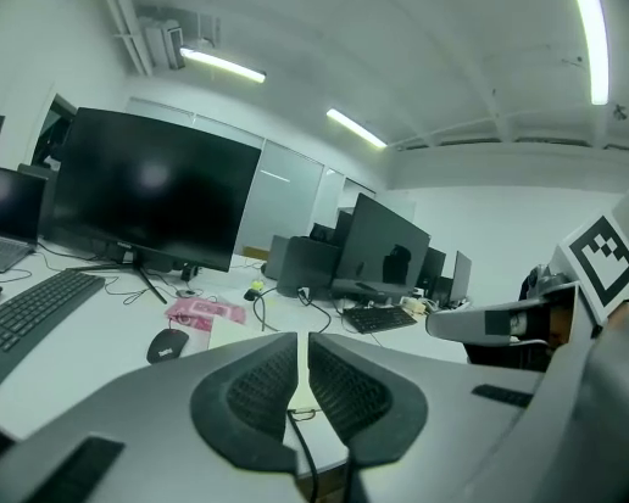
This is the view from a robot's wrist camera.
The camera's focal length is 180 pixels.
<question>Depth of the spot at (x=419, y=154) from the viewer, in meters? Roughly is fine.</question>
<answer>3.7</answer>
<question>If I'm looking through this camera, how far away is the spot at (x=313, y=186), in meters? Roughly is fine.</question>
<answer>3.5</answer>
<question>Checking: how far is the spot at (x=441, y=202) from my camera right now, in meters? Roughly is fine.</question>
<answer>3.1</answer>
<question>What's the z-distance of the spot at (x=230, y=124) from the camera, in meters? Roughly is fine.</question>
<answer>2.5</answer>
